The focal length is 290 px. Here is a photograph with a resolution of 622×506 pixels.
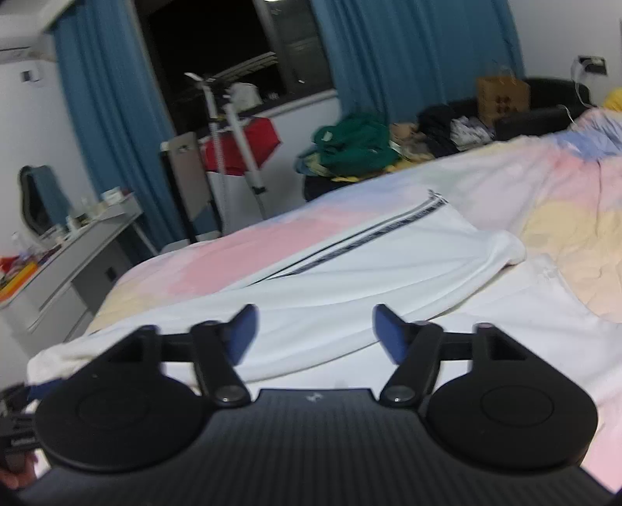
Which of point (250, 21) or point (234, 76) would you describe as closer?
point (250, 21)

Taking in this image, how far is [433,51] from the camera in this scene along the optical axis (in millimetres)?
1392

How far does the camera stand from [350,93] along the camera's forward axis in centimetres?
154.5

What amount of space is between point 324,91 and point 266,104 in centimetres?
38.5

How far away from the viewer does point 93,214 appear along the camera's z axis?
5.043ft

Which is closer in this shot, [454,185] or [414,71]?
[454,185]

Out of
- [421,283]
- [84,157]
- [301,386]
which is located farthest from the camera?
[84,157]

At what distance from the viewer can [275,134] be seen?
1.443 metres

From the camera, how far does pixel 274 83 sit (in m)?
1.817

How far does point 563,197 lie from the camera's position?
1.383 ft

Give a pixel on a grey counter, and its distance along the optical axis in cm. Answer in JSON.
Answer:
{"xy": [78, 250], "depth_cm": 118.5}

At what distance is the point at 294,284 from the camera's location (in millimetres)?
478

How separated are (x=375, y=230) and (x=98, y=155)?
2.198 m

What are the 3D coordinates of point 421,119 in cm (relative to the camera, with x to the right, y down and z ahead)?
(54.6, -66.5, 138.2)

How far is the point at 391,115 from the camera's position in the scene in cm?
162.5

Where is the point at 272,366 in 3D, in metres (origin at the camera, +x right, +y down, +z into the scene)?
(-0.058, 0.152, 0.337)

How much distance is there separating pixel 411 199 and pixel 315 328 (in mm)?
354

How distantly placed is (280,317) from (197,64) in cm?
206.3
